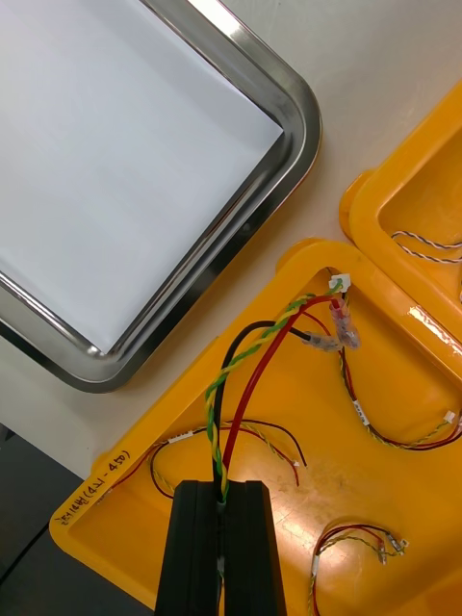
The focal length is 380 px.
**Question:** How far does the camera sit from the tray at 294,112?
A) 51.2 centimeters
B) 22.1 centimeters
C) 33.6 centimeters
**Answer:** B

**Question:** What depth would a depth sensor at the camera report for point 339,235?
A) 26.6 centimeters
B) 13.1 centimeters
C) 109.2 centimeters
D) 53.9 centimeters
**Answer:** A

**Question:** how far apart point 339,235 and the tray at 294,112
A) 50.0 centimeters
B) 8.8 centimeters
C) 28.0 centimeters
D) 15.7 centimeters
**Answer:** B

**Question:** Okay, point 243,76 versus point 64,310: which one's closer to the camera?
A) point 64,310
B) point 243,76
**Answer:** B

**Question:** How much depth separates point 407,40 from point 86,379?
A) 8.4 centimeters
B) 5.6 centimeters
**Answer:** B

**Question:** Less than 10 centimeters between the lens and point 165,182?
A) Yes
B) No
**Answer:** B

**Question:** Estimate how far point 243,76 lies from point 64,310 in the physical scene.
A) 21.1 centimeters
B) 35.7 centimeters
**Answer:** A

